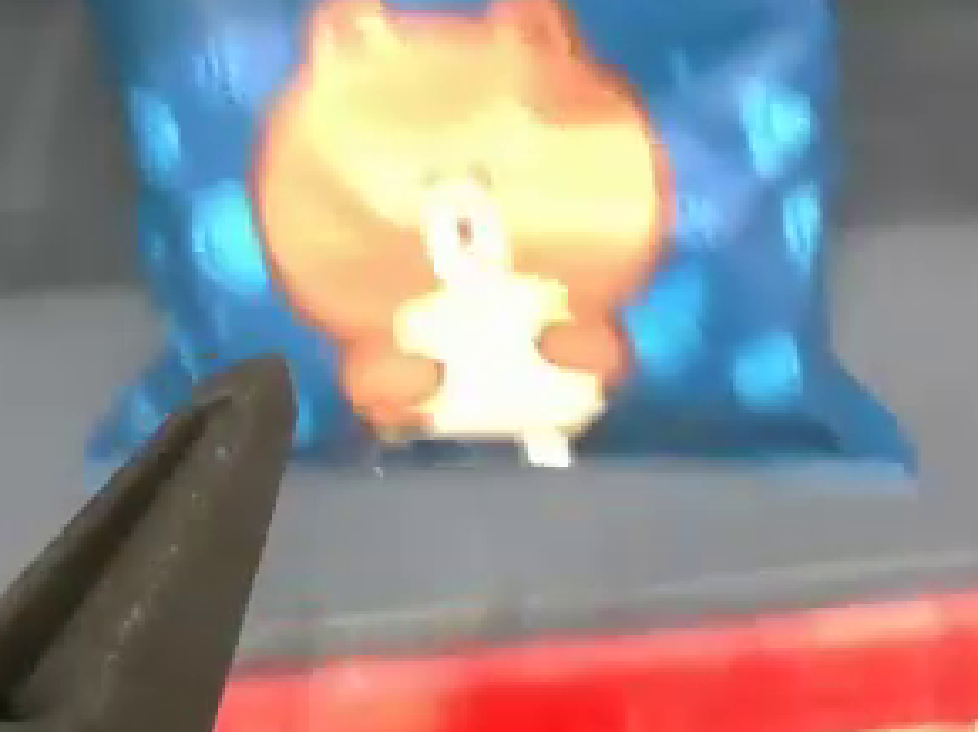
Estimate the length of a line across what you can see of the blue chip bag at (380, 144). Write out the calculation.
Actual span ≈ 15.1 cm
Endpoints: (136, 144), (831, 144)
Apparent span = 831 - 136 = 695 px
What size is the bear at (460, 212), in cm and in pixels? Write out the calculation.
Actual span ≈ 9.7 cm
Endpoints: (425, 436), (493, 2)
Apparent span = √((493 - 425)² + (436 - 2)²) = 439 px
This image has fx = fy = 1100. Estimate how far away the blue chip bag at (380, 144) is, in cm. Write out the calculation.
Distance = focal length × actual span / apparent span = 1100 × 15.1 / 695 = 23.9 cm
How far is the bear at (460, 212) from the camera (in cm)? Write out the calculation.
Distance = focal length × actual span / apparent span = 1100 × 9.7 / 439 = 24.3 cm
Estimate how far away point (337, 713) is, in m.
0.258
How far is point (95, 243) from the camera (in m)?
0.336
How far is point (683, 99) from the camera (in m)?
0.233
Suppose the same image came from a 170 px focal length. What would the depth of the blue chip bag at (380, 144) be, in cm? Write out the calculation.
Distance = focal length × actual span / apparent span = 170 × 15.1 / 695 = 3.7 cm
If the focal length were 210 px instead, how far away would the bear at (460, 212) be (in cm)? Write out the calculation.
Distance = focal length × actual span / apparent span = 210 × 9.7 / 439 = 4.6 cm
